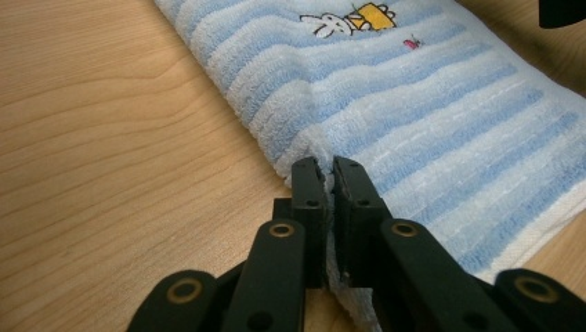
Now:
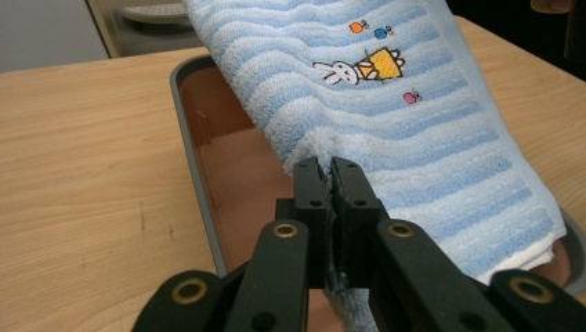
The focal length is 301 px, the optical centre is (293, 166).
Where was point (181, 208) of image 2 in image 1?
out of view
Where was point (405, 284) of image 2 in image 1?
on the gripper
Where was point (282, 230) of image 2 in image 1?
on the gripper
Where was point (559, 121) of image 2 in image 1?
out of view
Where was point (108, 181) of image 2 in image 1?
out of view
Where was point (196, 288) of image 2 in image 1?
on the gripper
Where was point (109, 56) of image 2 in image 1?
out of view
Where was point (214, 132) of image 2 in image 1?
out of view
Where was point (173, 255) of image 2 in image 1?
out of view
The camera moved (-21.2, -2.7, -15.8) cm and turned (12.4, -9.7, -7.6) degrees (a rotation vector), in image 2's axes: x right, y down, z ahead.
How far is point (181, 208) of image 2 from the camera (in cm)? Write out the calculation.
Match in image 1: out of view, so can't triangulate
Estimated depth ≈ 26.0 cm
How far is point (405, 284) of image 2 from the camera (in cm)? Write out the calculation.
Match in image 1: it moves with the camera, so can't triangulate
Estimated depth ≈ 5.6 cm
